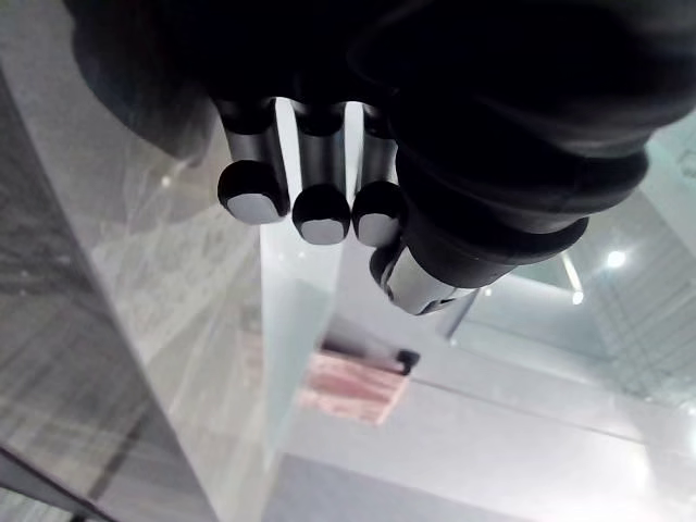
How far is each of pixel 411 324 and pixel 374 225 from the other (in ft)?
2.565

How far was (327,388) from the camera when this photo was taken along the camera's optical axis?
105.9 cm

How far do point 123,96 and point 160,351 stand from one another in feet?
0.214

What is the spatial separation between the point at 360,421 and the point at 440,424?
0.285 meters

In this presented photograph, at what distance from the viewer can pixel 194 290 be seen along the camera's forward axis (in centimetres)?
10.1

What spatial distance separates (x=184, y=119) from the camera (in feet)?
0.250

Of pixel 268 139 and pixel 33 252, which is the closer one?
pixel 33 252

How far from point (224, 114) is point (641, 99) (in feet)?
0.266

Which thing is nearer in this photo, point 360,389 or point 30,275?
point 30,275

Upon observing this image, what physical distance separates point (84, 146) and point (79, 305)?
1.35 inches

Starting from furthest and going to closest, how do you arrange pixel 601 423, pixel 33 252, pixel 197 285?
pixel 601 423, pixel 197 285, pixel 33 252

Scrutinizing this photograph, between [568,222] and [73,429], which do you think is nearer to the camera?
[568,222]

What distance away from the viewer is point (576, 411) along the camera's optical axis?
97.7cm

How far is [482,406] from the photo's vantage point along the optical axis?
1.025 metres

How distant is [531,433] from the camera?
109.3cm

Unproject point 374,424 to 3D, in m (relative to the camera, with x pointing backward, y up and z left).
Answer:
(-1.208, -0.564, -0.063)

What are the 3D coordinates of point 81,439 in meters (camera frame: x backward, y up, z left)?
(-0.124, -0.064, 0.106)

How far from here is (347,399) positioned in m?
1.083

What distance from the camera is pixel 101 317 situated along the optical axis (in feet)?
0.231

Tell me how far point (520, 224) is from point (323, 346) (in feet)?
3.017

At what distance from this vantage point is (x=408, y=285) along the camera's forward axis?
11.1 cm

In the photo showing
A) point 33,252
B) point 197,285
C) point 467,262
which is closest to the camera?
point 33,252

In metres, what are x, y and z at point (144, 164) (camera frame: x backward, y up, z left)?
(-0.069, 0.023, 0.045)
